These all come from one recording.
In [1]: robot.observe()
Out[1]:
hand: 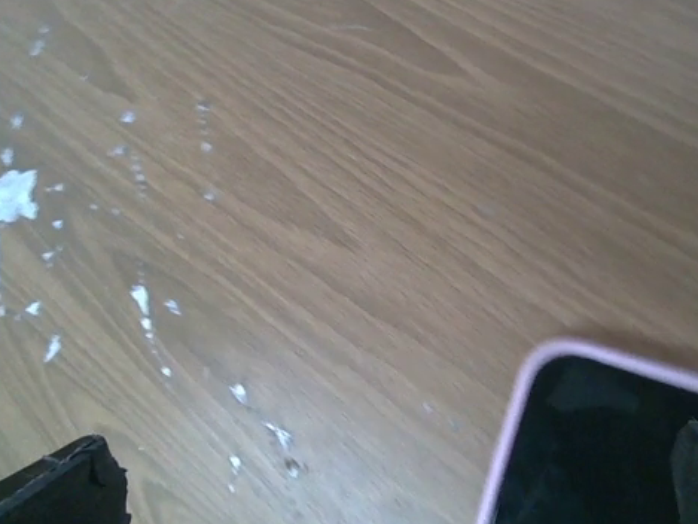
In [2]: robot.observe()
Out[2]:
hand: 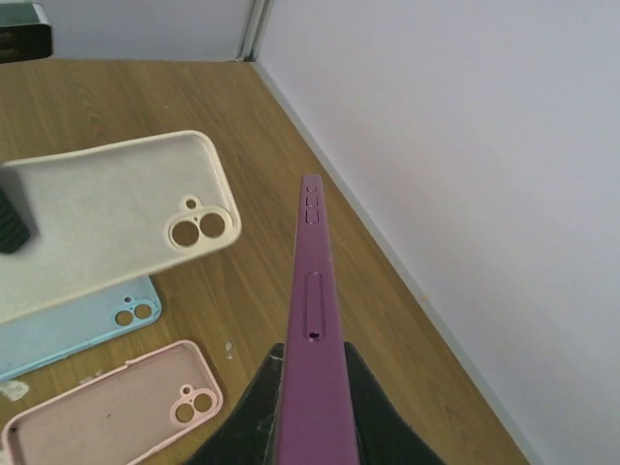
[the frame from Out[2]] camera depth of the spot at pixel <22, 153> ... 41.3 centimeters
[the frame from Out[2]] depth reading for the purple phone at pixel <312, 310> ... 8.3 centimeters
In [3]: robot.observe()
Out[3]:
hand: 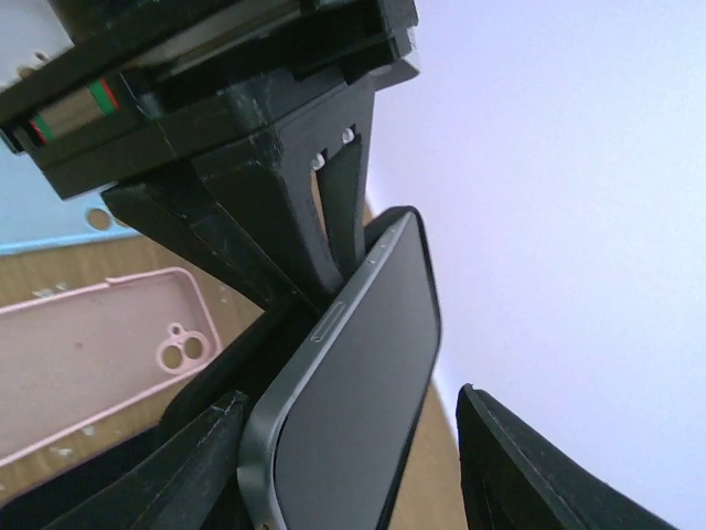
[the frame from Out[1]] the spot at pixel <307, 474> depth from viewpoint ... 20.9 centimeters
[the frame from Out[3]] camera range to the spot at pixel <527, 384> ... 51.5 centimeters
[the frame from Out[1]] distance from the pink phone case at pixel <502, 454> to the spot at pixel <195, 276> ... 14.0 centimeters
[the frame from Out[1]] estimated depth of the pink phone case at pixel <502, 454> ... 17.5 centimeters
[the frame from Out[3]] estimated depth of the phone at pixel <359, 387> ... 11.5 centimeters
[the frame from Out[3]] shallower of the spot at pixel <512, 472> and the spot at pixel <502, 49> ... the spot at pixel <512, 472>
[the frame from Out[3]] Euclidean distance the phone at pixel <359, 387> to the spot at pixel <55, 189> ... 9.2 centimeters
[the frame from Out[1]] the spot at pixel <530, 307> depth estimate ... 17.7 centimeters
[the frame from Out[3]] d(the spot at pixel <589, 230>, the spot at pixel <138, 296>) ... 42.7 centimeters
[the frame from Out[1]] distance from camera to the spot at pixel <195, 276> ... 24.4 centimeters
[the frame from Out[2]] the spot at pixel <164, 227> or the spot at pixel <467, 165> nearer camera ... the spot at pixel <164, 227>
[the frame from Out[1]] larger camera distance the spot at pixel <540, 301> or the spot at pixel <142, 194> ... the spot at pixel <142, 194>
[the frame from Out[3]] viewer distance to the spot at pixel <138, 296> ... 29.0 centimeters
